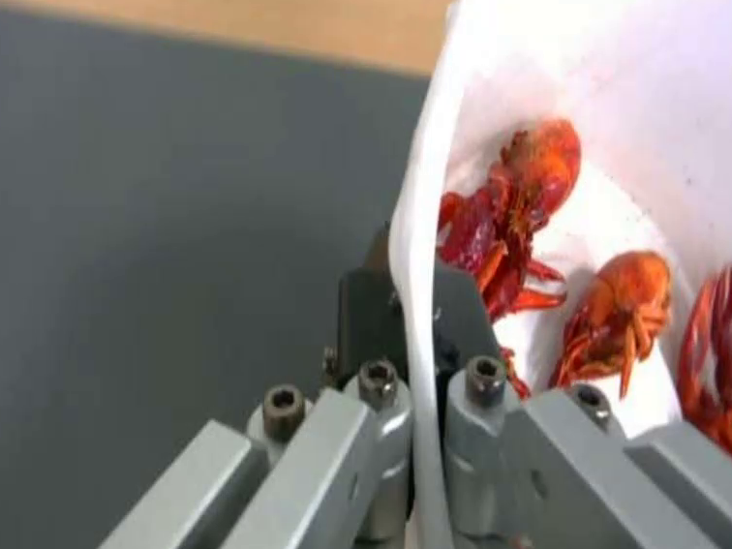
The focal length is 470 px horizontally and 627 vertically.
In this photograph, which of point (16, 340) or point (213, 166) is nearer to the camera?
point (16, 340)

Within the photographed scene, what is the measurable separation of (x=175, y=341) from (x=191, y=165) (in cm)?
9.9

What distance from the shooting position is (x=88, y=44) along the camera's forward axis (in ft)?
1.11

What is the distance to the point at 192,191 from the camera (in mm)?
318

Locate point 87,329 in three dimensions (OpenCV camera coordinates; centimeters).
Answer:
(-16.0, 2.4, 26.6)

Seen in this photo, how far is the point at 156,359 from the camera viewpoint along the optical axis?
0.891ft

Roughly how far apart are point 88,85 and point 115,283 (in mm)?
123

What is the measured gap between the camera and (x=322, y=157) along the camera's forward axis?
14.19 inches

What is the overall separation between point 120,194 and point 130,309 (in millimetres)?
64

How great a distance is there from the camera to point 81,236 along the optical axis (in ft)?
0.93

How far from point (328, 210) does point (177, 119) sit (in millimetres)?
120

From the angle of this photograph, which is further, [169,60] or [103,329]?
[169,60]

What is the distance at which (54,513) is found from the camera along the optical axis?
23.1 centimetres

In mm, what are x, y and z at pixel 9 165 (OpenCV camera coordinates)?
(-225, -52, 288)

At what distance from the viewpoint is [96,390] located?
0.26 m

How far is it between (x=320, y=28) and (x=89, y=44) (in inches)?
7.29

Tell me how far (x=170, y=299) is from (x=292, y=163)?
0.385 feet

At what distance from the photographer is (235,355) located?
0.938 ft

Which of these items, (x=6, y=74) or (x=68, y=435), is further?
(x=6, y=74)

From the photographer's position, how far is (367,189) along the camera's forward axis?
361mm

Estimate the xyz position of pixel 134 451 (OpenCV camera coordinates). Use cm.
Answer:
(-12.5, 7.2, 25.1)
